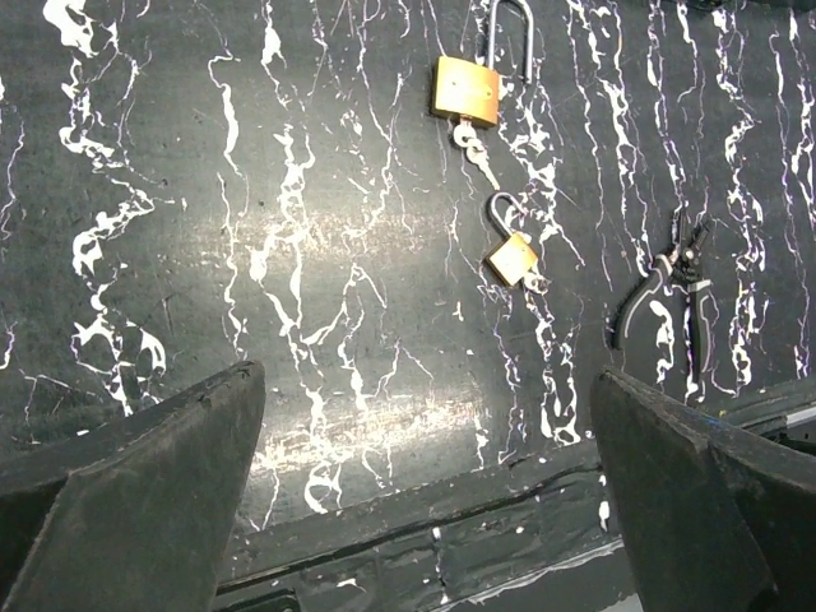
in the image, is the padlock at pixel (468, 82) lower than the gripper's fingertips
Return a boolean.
false
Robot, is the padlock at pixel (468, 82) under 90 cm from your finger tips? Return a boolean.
true
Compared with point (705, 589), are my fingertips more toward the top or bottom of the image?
top
